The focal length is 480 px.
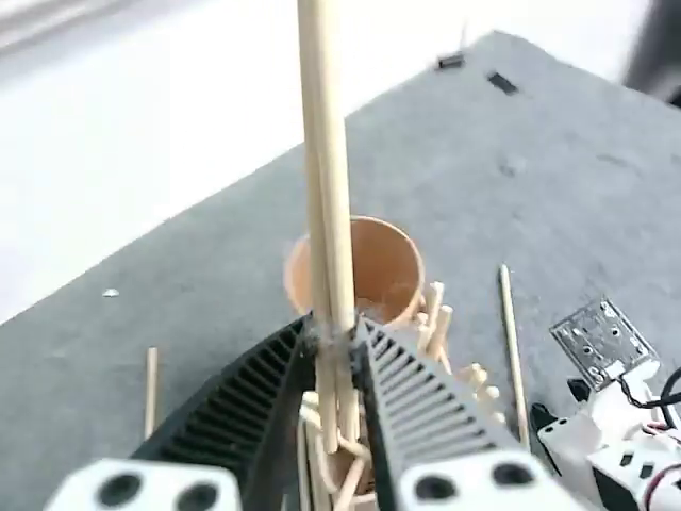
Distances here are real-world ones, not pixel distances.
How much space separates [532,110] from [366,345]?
567mm

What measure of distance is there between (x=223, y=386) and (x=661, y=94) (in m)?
1.658

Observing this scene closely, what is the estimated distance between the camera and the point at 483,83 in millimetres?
632

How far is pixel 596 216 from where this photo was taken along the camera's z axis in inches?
19.19

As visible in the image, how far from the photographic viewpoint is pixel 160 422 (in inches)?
15.80

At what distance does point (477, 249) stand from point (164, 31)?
34.7 cm

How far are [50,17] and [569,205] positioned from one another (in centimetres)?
48.5

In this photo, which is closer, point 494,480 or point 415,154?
point 494,480

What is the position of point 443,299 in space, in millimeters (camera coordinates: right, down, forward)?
(95, 42, 445)

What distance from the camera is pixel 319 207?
0.114m

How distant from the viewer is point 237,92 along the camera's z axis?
49.6cm

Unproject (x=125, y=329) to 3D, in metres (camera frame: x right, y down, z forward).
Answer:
(-0.205, 0.071, 0.458)

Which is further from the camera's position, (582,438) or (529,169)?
(529,169)

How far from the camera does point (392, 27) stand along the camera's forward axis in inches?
22.77

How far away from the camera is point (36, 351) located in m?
0.451

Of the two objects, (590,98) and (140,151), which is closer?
(140,151)

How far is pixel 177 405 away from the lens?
40.9 cm
